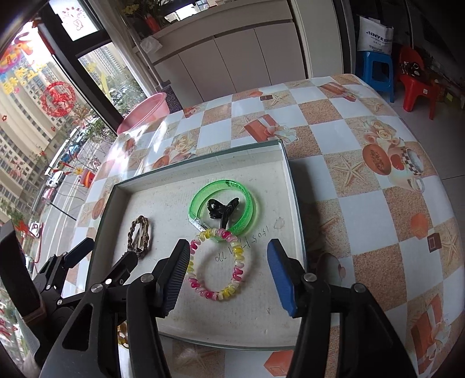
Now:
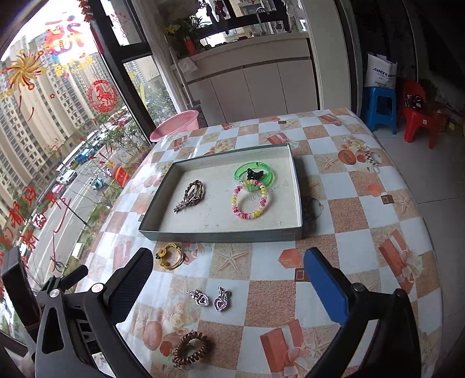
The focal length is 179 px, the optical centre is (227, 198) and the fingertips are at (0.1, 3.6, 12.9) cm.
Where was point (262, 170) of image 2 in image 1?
[236, 196]
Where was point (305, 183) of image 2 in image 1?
[314, 219]
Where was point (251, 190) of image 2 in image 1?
[218, 240]
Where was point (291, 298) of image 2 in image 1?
out of view
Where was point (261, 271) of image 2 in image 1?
[238, 376]
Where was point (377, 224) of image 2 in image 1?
[417, 290]
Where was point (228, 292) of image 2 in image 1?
out of view
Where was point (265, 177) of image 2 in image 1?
[242, 212]
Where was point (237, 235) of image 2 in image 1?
[196, 343]
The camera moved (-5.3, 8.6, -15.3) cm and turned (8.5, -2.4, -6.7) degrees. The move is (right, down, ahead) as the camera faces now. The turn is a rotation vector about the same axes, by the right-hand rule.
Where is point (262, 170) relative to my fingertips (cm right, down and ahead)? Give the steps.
Match in image 1: (236, 196)
Lens distortion: small
With the camera's turn undone = (236, 196) rotated by (-8.5, 2.4, 6.7) degrees = (242, 224)
Disparity in y = 224 - 170 = 54 px
Pixels from centre = 224 - 198 = 26 px
Depth = (focal length * move down - pixels from centre * move ahead) / disparity = (179 * 8.6 - 26 * (-15.3)) / 54 = (1539.4 - (-397.8)) / 54 = 1937.2 / 54 = 35.9 cm
Right of the camera ~ 7.1 cm
Down from the camera ~ -5.8 cm
Offset = (right, down, depth) - fingertips = (7.1, -5.8, 35.9) - (0.1, 3.6, 12.9) = (7.0, -9.4, 23.0) cm
Would the fingertips close on that exact spot? no
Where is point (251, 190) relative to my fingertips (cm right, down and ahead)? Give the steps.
Match in image 1: (218, 240)
Lens distortion: small
With the camera's turn undone = (218, 240) rotated by (-8.5, 2.4, 6.7) degrees = (219, 268)
Disparity in y = 268 - 190 = 78 px
Pixels from centre = 268 - 198 = 70 px
Depth = (focal length * move down - pixels from centre * move ahead) / disparity = (179 * 8.6 - 70 * (-15.3)) / 78 = (1539.4 - (-1071)) / 78 = 2610.4 / 78 = 33.5 cm
Right of the camera = (x - centre x) * depth / focal length = (251 - 227) * 33.5 / 179 = 4.5 cm
Down from the camera = (y - centre y) * depth / focal length = (190 - 198) * 33.5 / 179 = -1.5 cm
Offset = (right, down, depth) - fingertips = (4.5, -1.5, 33.5) - (0.1, 3.6, 12.9) = (4.4, -5.1, 20.6) cm
Would the fingertips close on that exact spot? no
